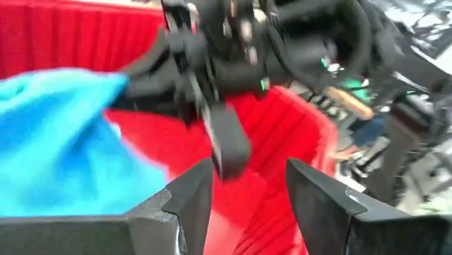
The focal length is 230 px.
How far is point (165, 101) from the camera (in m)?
0.194
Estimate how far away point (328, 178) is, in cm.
8.1
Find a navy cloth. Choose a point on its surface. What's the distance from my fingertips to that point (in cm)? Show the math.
Where the fingertips would meet: at (249, 170), depth ~ 11.0 cm
Navy cloth: at (364, 137), depth ~ 235.4 cm
Forward = object depth - fingertip depth = 235.4 - 11.0 = 224.4 cm
Right of the fingertips ~ 140.8 cm
Down from the fingertips ~ 5.4 cm
Straight-line distance = sqrt(forward**2 + right**2 + down**2) = sqrt(224.4**2 + 140.8**2 + 5.4**2) = 265.0 cm
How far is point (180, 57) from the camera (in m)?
0.179
